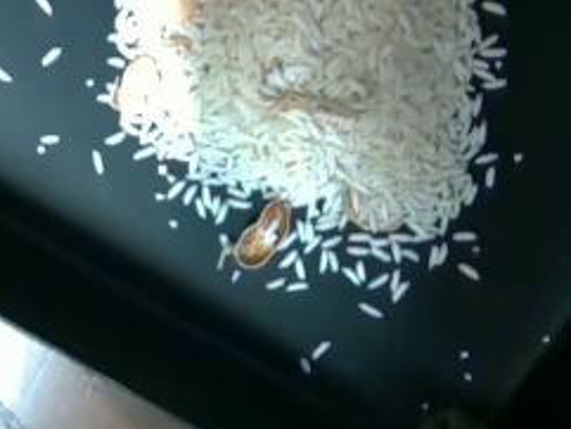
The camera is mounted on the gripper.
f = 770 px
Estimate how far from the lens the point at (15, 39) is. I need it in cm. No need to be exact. 19 cm
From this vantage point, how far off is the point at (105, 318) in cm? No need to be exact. 20 cm
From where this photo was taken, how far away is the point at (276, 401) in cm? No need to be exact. 22 cm
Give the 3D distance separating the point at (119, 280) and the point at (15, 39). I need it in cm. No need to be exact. 7 cm
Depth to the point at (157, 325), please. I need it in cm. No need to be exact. 21 cm
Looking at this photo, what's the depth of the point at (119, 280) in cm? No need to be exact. 21 cm
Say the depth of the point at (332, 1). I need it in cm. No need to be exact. 20 cm
